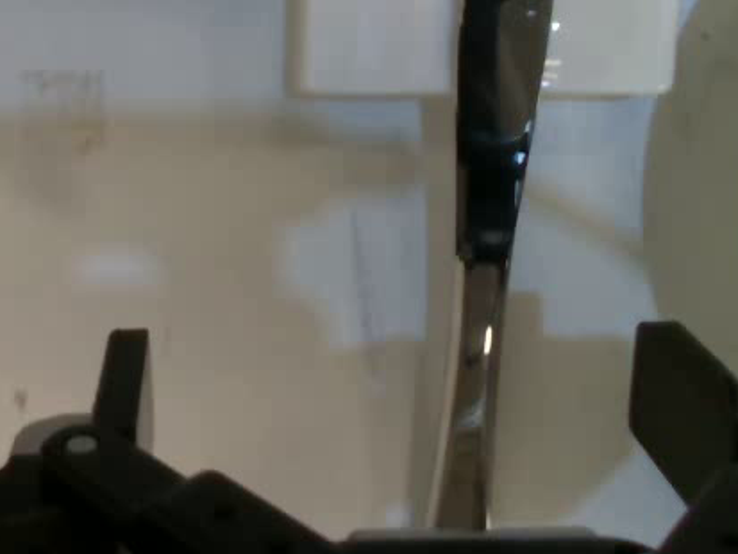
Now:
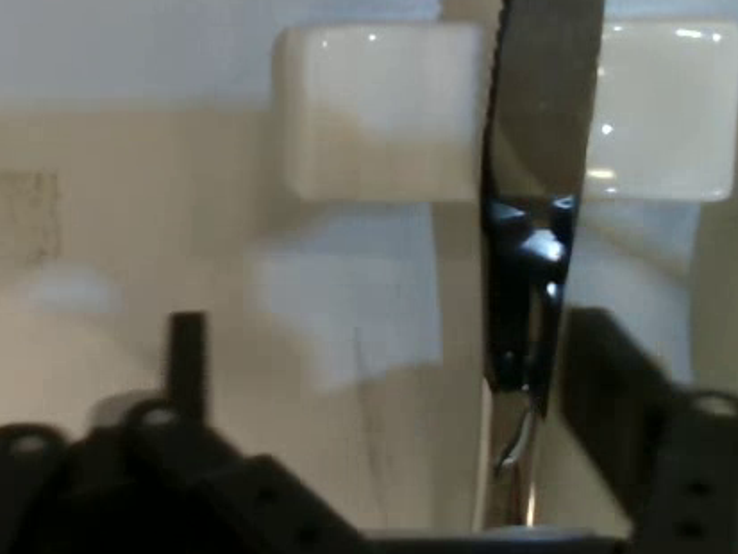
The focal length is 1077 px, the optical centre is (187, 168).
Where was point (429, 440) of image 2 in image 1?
[415, 308]
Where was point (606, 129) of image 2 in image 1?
[565, 32]
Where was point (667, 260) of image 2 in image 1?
[625, 154]
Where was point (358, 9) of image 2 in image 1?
out of view
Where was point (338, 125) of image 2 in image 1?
[337, 28]
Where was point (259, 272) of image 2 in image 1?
[273, 160]
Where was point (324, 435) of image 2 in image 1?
[325, 301]
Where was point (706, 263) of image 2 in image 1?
[659, 157]
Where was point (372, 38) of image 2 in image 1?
out of view
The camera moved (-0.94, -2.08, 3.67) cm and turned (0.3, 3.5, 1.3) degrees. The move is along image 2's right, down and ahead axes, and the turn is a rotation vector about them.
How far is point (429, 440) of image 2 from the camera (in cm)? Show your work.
Match in image 1: (415, 308)
Lens distortion: small
Without the rotation = (415, 308) rotated by (-0.3, -3.5, -1.3) degrees = (350, 308)
Parallax in y = 308 - 440 = -132 px
Pixels from centre = 308 - 168 = 140 px
Depth = (focal length * move down - pixels from centre * move ahead) / parallax = (1077 * (-2.08) - 140 * 3.67) / (-132) = (-2240.16 - 513.8) / (-132) = -2753.96 / (-132) = 20.9 cm
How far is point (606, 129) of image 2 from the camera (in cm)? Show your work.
Match in image 1: (565, 32)
Lens distortion: small
Without the rotation = (565, 32) rotated by (-0.3, -3.5, -1.3) degrees = (489, 33)
Parallax in x = 489 - 606 = -117 px
Pixels from centre = 489 - 187 = 302 px
Depth = (focal length * move right - pixels from centre * move ahead) / parallax = (1077 * (-0.94) - 302 * 3.67) / (-117) = (-1012.38 - 1108.34) / (-117) = -2120.72 / (-117) = 18.1 cm
